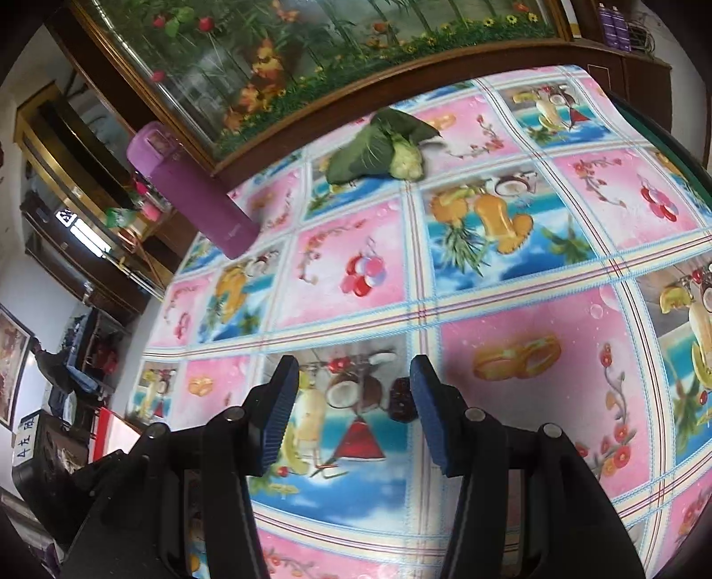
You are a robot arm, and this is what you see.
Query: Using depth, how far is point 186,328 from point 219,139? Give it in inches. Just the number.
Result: 49.1
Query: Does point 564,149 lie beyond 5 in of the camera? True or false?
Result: True
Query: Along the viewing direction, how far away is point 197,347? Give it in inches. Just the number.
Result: 11.6
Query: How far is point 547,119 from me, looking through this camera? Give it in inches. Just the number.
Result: 8.6
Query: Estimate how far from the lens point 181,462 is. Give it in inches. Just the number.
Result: 2.4
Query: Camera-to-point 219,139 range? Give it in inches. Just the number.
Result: 44.5
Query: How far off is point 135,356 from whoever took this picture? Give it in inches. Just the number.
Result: 91.4
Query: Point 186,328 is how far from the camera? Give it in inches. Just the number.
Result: 13.3
